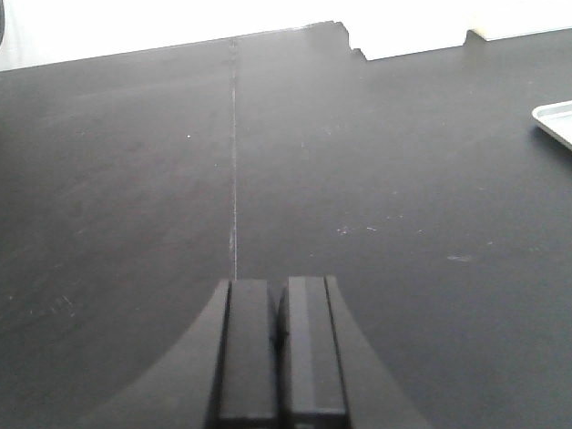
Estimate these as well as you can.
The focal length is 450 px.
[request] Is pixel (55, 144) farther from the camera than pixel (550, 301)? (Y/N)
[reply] Y
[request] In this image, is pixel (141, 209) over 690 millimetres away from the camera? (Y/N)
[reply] N
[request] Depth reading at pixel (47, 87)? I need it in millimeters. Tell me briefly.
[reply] 651 millimetres from the camera.
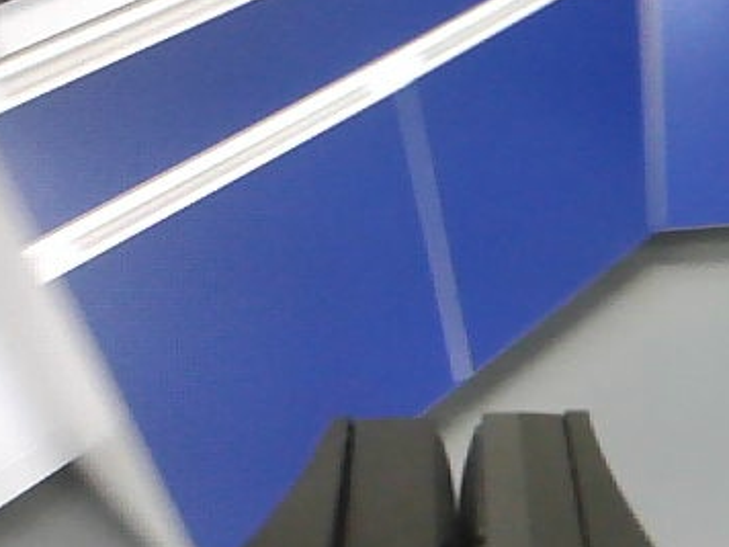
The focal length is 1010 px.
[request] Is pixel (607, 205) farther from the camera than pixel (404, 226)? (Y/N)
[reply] Y
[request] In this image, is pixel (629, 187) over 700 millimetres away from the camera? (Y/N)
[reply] Y
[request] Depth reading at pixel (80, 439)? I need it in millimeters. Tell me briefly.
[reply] 1155 millimetres from the camera.
